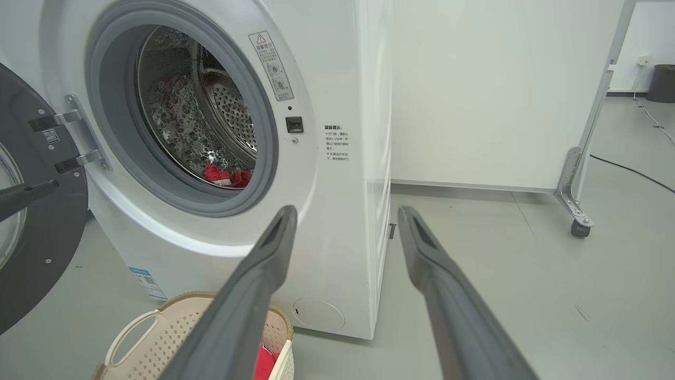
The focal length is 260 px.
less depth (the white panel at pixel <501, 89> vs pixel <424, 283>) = pixel <424, 283>
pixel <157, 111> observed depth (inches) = 21
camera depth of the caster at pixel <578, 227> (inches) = 30
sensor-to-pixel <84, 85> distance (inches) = 15
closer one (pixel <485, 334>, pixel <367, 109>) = pixel <485, 334>
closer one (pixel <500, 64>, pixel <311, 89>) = pixel <311, 89>
